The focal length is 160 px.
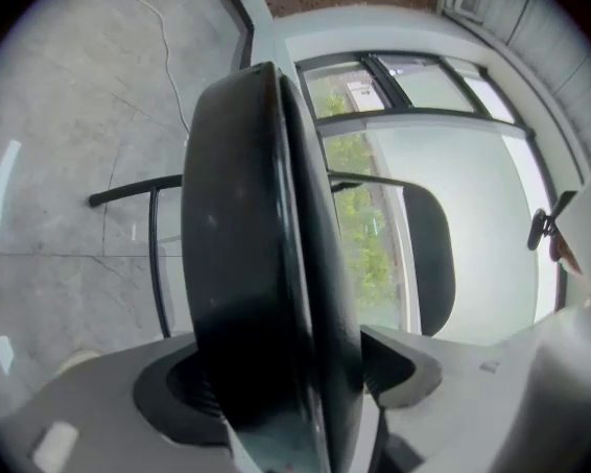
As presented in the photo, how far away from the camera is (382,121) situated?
794 mm

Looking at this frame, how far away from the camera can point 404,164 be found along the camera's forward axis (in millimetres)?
759

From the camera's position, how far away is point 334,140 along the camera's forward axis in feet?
3.105

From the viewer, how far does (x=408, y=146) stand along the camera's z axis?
29.76 inches

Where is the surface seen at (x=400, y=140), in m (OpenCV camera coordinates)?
(0.627, -0.588, 0.776)

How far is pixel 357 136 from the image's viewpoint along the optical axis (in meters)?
0.904

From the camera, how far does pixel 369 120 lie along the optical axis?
2.639 ft

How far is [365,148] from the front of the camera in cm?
88.3

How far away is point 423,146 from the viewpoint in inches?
28.45
